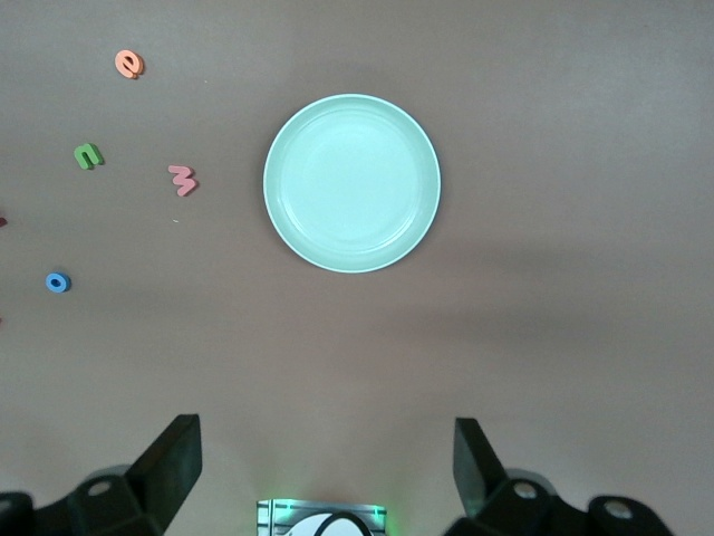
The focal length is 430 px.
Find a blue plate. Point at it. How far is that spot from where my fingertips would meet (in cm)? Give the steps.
Where the fingertips would meet: pixel (331, 427), depth ≈ 16.4 cm
Blue plate: pixel (353, 181), depth ≈ 50.1 cm
Forward = object depth - fingertip depth = 50.1 - 16.4 = 33.7 cm
Right of the fingertips ≈ 0.3 cm
Down from the fingertips ≈ -16.2 cm
Total distance = sqrt(forward^2 + right^2 + down^2) = sqrt(33.7^2 + 0.3^2 + (-16.2)^2) = 37.4 cm
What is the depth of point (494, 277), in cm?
54.0
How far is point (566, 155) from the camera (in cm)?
49.7
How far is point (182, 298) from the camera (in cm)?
54.7
